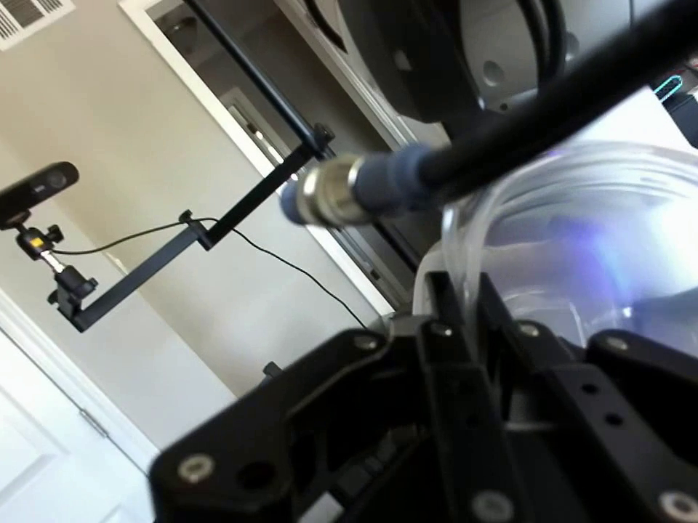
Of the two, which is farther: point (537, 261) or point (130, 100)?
point (130, 100)

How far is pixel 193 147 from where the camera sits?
2673 mm

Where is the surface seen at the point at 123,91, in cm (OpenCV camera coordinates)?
(-108.7, -82.0, 261.0)

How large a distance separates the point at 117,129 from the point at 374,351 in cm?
283.0

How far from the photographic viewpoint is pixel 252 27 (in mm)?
3980

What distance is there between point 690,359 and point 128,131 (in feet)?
9.35

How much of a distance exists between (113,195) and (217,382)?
3.504 feet

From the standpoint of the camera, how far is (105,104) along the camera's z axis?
8.559 ft

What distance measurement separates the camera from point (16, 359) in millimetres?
2446

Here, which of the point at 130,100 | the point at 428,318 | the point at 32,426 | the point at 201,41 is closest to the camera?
the point at 428,318

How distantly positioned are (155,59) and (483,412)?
112.98 inches

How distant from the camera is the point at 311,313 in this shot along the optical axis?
288.3 cm

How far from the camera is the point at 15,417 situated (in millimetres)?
2372

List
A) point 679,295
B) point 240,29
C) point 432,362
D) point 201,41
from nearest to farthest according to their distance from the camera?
1. point 432,362
2. point 679,295
3. point 201,41
4. point 240,29

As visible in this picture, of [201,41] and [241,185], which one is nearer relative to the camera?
[241,185]

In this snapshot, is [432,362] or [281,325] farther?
[281,325]

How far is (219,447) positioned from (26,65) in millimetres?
3020

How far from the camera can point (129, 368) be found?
2.63 meters

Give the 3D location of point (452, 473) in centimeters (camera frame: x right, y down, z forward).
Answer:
(1.4, 3.0, 7.4)

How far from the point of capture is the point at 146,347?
2655 mm

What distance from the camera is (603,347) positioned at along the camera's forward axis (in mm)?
118

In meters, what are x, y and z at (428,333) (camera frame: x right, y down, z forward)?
(0.019, 0.017, 0.127)

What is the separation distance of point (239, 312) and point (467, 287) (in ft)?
8.98
